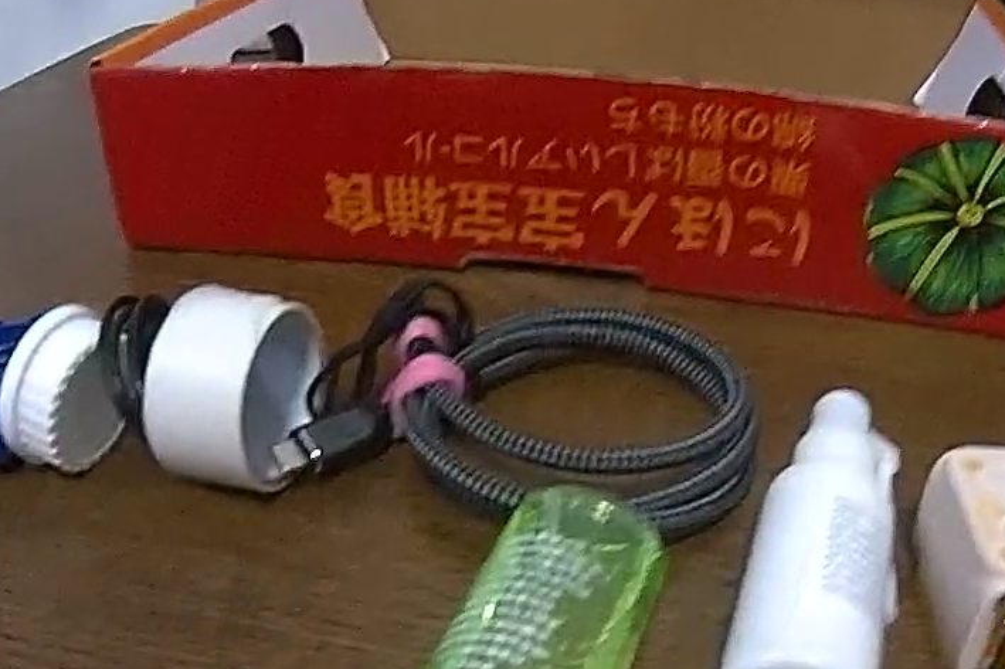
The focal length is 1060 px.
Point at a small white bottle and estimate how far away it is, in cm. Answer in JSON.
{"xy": [814, 601], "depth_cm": 18.5}
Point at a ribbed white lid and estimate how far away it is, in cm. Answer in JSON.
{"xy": [63, 389], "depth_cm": 23.1}
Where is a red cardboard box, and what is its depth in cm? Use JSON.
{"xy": [580, 204], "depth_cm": 31.9}
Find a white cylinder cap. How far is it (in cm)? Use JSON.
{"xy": [233, 381], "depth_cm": 22.2}
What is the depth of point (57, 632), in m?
0.21
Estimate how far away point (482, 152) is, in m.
0.31
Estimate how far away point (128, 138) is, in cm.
33.2
